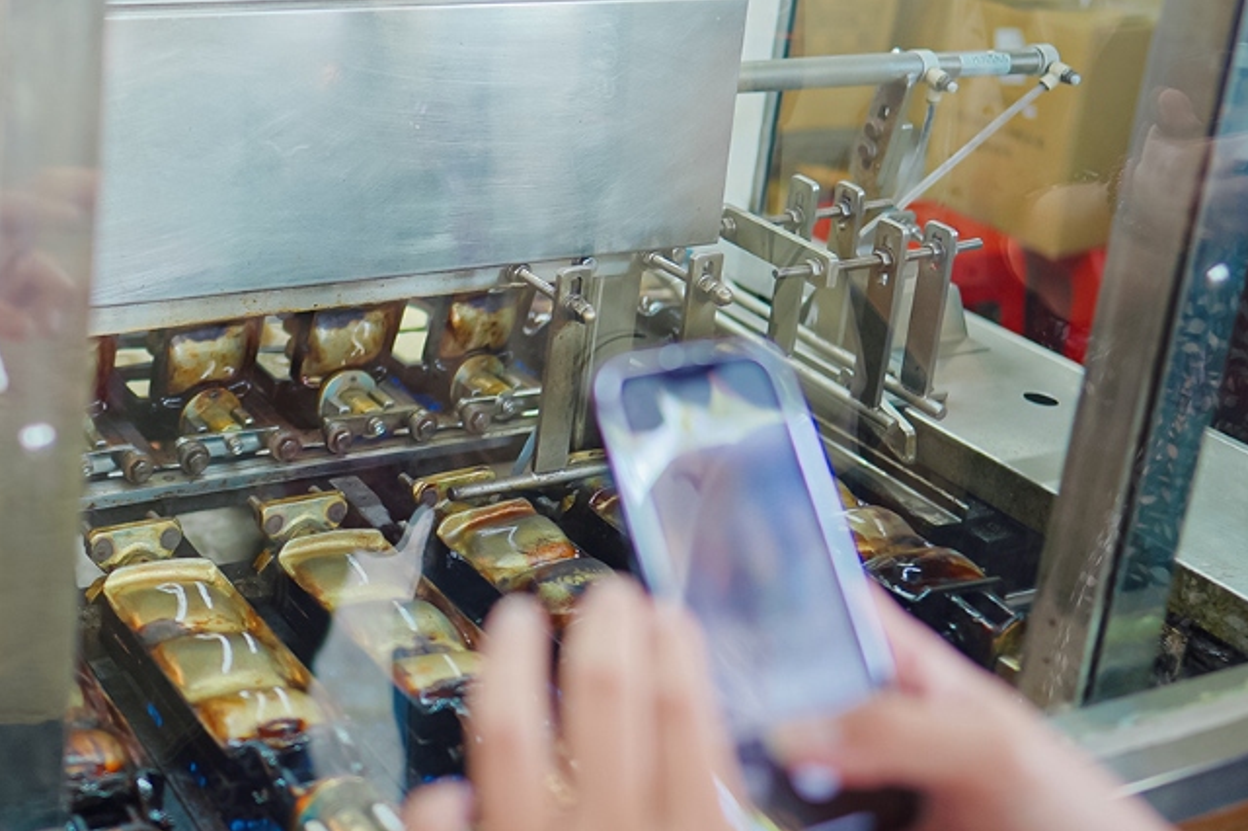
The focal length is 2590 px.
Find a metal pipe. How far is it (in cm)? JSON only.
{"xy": [890, 69], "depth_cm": 212.6}
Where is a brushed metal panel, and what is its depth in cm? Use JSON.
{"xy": [199, 112], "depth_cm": 154.0}
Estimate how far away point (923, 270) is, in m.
2.04
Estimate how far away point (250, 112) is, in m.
1.56
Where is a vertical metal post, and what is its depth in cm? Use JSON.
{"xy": [16, 324], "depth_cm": 107.9}
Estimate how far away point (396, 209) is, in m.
1.66
